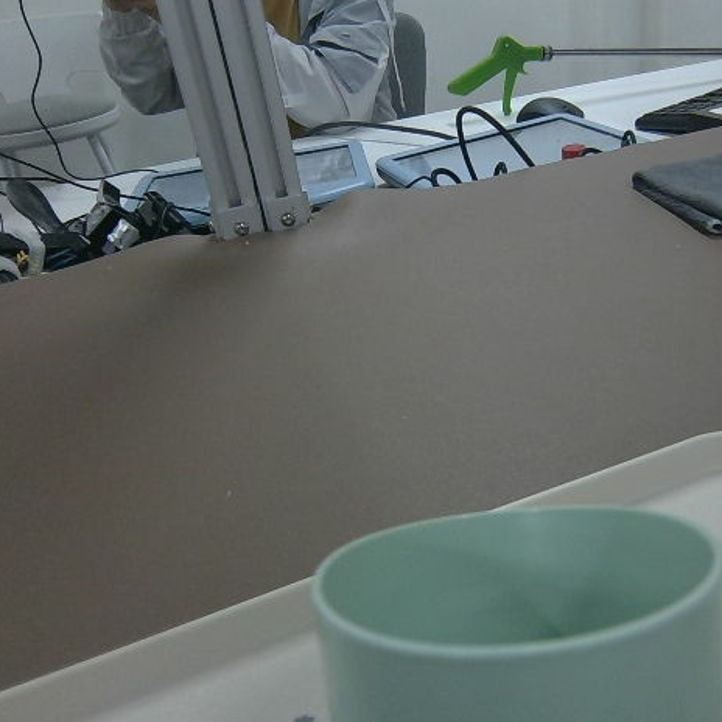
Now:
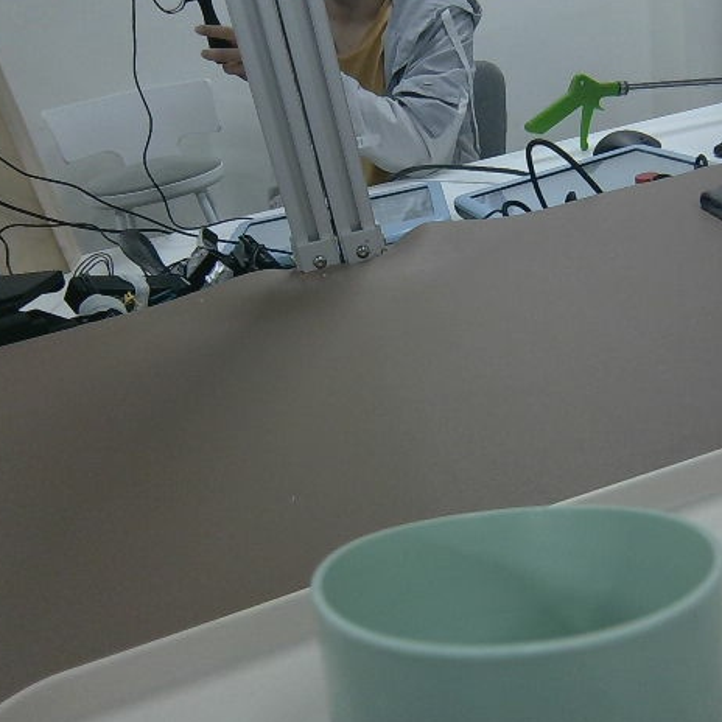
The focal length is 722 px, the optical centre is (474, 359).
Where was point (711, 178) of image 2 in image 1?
[642, 157]
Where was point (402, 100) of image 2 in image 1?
[319, 50]
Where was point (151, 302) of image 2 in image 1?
[48, 263]
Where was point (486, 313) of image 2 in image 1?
[423, 292]
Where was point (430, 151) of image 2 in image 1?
[347, 107]
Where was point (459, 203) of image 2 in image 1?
[382, 165]
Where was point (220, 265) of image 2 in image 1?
[124, 223]
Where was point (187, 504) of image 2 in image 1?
[110, 500]
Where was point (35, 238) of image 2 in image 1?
out of view
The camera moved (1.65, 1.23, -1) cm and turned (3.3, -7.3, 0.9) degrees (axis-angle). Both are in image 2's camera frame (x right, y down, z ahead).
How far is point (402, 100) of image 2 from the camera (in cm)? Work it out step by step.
Same point in image 1: (319, 50)
Lens distortion: small
With the camera's turn undone = (319, 50) rotated by (-3.3, 7.3, -0.9) degrees = (411, 105)
Shift in x = 411 − 402 = 9 px, too small to triangulate
Estimated depth ≈ 124.6 cm
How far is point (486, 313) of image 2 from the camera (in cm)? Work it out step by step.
Same point in image 1: (423, 292)
Lens distortion: small
With the camera's turn undone = (423, 292) rotated by (-3.3, 7.3, -0.9) degrees = (514, 334)
Shift in x = 514 − 486 = 28 px
Pixels from centre = 514 − 474 = 40 px
Depth = (focal length × move right − pixels from centre × move ahead) ÷ shift = (722 × 1.65 − 40 × (-1)) ÷ 28 = (1191.3 − (-40)) ÷ 28 = 1231.3 ÷ 28 = 44.0 cm
